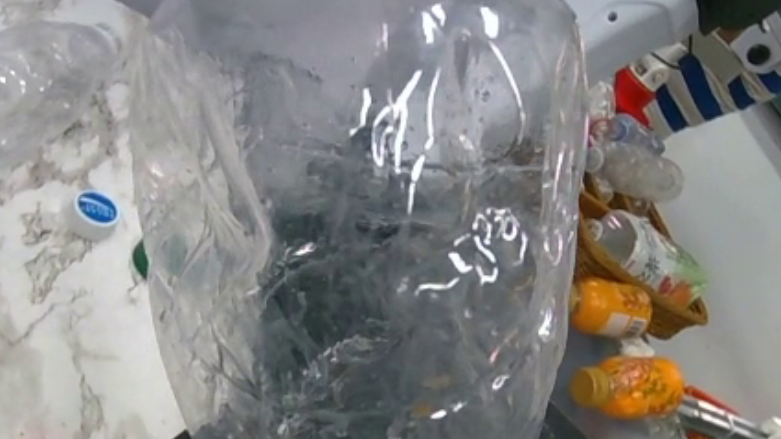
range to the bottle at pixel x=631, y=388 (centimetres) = 74.0
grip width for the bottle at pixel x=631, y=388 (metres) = 0.065
